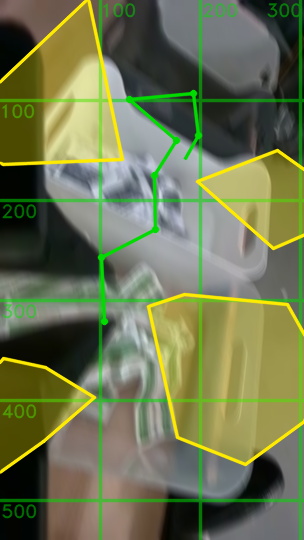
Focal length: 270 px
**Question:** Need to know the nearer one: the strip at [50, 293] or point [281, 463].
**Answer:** The strip at [50, 293] is closer to the camera.

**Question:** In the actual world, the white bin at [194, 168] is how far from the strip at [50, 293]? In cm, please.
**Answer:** About 20.2 cm apart.

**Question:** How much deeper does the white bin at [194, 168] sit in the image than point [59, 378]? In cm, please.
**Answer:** Approximately 23.3 cm.

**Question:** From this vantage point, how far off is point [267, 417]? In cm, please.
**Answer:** 126.6 cm from the camera.

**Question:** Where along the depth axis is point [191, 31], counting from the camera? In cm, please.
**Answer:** Roughly 40.9 cm.

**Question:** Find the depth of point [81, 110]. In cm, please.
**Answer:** The camera is 24.2 cm from point [81, 110].

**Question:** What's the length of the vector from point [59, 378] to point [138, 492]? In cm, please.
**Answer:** Around 19.4 cm.

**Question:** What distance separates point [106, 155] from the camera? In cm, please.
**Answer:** That's 25.6 cm.

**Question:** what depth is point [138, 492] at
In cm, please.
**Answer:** About 20.0 cm from the camera.

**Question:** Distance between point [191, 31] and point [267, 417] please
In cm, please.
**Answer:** roughly 142.6 cm

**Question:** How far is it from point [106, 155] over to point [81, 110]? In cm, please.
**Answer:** Approximately 4.2 cm.

